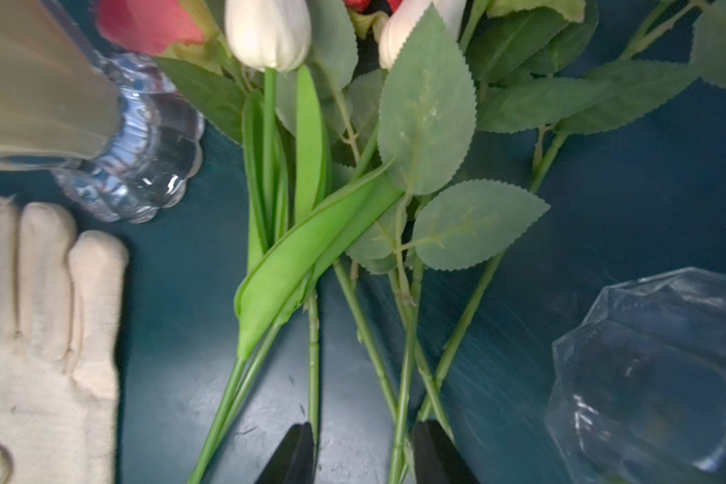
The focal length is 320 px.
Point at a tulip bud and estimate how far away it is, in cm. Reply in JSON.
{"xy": [268, 26], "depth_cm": 11.9}
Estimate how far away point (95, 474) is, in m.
0.177
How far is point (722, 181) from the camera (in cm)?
15.3
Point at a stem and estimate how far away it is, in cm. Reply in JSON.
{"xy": [411, 307], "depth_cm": 15.3}
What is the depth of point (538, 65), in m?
0.155
